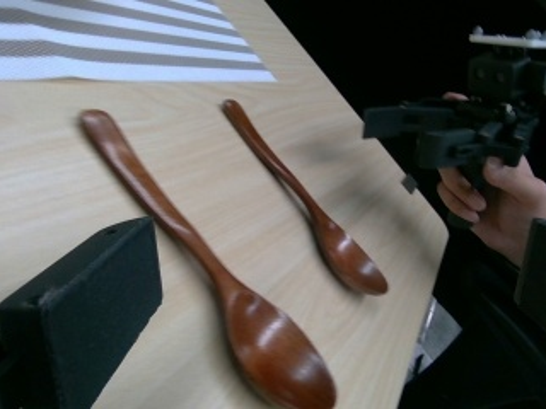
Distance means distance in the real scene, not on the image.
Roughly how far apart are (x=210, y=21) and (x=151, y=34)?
0.103m

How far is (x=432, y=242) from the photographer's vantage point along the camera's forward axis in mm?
400

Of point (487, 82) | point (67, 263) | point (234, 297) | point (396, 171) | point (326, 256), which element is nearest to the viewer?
point (67, 263)

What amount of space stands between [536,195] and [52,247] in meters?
0.324

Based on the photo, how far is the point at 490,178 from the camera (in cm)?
27.3

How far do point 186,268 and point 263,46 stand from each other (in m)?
0.315

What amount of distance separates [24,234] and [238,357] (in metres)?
0.095

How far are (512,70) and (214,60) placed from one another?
0.236 metres

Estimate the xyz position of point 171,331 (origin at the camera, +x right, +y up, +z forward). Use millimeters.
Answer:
(-42, -53, 158)

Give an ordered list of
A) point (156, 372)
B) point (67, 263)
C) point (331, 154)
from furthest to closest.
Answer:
point (331, 154) → point (156, 372) → point (67, 263)

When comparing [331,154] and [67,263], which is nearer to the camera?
[67,263]

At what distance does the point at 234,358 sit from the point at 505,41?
282 millimetres

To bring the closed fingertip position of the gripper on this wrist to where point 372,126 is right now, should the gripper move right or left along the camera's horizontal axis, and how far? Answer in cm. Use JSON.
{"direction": "right", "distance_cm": 5.9}

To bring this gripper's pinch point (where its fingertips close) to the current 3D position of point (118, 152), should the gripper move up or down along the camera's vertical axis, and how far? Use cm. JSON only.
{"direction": "up", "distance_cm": 3.2}

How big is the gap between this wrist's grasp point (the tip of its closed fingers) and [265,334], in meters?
0.083

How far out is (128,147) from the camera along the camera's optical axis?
0.636 feet

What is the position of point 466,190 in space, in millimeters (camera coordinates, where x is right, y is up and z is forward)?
(166, 12, 302)

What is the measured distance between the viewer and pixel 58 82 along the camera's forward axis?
199 mm

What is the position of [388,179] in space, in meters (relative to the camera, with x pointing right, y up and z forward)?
(0.136, 0.029, 0.423)

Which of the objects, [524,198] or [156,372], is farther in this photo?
[524,198]

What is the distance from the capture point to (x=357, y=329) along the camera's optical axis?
0.762 ft

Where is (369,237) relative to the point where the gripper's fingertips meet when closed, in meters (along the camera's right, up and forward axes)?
(0.063, -0.022, 0.202)

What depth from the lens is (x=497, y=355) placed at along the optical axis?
36.6 cm

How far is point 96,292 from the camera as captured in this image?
66mm

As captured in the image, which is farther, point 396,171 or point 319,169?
point 396,171

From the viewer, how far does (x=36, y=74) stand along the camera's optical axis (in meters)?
0.193

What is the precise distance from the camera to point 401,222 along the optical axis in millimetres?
377
